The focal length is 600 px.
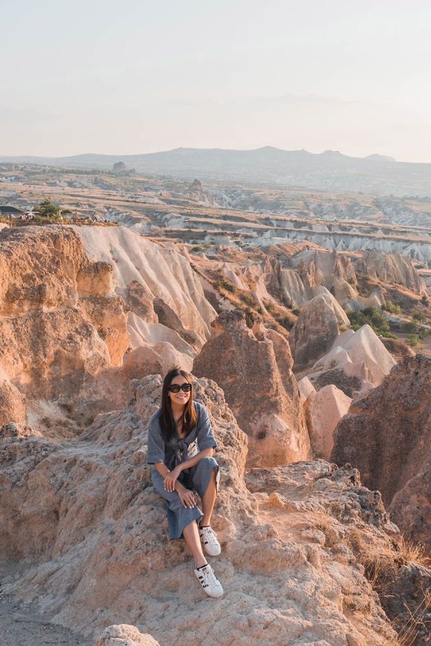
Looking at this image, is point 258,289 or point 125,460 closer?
point 125,460

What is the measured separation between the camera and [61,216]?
49.6 metres

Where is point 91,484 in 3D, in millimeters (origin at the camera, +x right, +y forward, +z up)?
(-1081, 5228, -1412)

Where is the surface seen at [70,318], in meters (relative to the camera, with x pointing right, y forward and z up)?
(-3.18, 13.17, 0.10)

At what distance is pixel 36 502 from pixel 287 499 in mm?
2360

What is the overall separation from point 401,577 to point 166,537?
2079 millimetres

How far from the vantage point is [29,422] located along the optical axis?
11.7 m

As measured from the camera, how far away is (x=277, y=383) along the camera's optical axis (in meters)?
11.7

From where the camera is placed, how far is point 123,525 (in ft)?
15.1

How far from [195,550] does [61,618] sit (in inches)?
47.4

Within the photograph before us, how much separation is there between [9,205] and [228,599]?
80847 mm

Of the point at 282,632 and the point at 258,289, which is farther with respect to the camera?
the point at 258,289

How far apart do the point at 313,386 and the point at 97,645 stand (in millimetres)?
14841

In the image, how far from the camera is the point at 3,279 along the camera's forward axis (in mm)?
11746

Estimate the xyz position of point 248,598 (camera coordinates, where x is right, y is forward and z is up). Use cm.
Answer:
(22, 391, -180)

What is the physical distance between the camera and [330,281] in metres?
48.9

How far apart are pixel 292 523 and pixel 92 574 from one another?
165 centimetres

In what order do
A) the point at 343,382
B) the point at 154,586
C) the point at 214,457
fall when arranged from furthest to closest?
the point at 343,382
the point at 214,457
the point at 154,586

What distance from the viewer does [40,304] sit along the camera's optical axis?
12597 millimetres

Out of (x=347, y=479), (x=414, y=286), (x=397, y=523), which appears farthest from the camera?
(x=414, y=286)

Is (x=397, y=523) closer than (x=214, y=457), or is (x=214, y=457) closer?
(x=214, y=457)

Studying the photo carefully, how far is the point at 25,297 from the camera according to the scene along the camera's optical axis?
1226cm

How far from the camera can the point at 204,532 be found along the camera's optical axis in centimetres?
434
